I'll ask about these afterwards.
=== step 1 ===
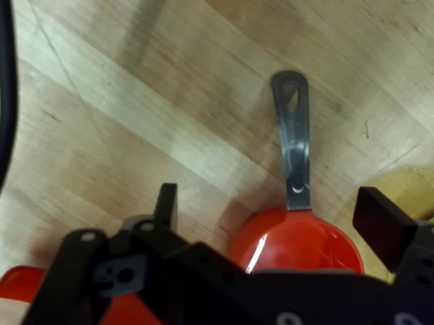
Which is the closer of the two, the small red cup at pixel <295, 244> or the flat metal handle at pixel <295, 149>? The flat metal handle.
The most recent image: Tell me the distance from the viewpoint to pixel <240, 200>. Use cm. Approximately 21.0 centimetres.
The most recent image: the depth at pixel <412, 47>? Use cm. Approximately 19.0 centimetres.
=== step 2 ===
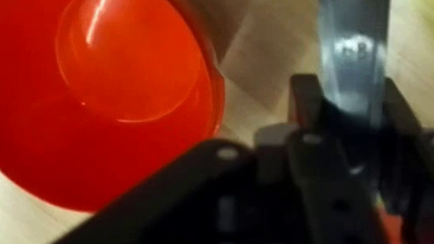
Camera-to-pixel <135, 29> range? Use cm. Approximately 36.5 centimetres.
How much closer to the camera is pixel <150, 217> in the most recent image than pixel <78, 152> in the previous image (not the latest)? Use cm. 8.5 centimetres.
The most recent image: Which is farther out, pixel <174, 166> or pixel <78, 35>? Pixel <78, 35>.
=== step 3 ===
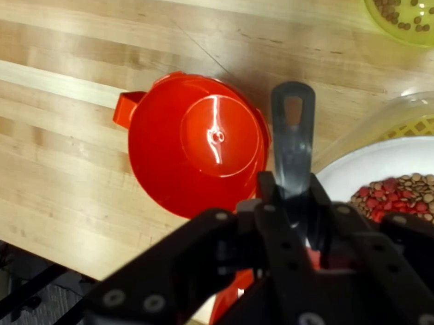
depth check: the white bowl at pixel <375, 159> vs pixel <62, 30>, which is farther Pixel <62, 30>.
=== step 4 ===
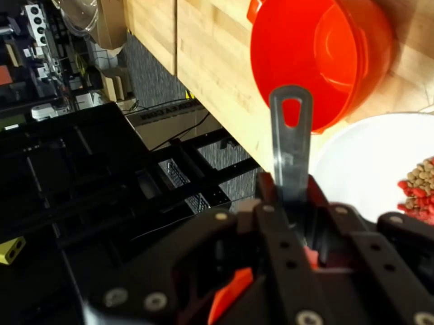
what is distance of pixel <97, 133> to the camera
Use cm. Approximately 165.3 centimetres.
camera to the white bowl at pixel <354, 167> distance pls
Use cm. Approximately 23.4 centimetres.
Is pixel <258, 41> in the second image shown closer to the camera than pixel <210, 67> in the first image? No.
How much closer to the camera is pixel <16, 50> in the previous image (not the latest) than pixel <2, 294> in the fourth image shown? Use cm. 62.6 centimetres.
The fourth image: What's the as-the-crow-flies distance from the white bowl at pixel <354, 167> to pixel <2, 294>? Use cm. Approximately 121.4 centimetres.
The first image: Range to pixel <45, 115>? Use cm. Approximately 17.8 centimetres.
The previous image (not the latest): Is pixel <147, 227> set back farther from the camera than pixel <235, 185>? Yes.
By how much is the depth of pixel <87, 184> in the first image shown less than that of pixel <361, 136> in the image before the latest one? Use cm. 13.3 centimetres.
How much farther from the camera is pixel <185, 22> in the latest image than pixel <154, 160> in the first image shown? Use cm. 41.8 centimetres.
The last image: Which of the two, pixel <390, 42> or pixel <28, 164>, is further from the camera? Pixel <28, 164>.
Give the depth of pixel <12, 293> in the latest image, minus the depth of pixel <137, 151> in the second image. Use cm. 71.1 centimetres.
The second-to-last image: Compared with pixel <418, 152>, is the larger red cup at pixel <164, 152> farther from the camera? Yes.
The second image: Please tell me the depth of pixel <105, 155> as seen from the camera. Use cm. Approximately 36.4 centimetres.
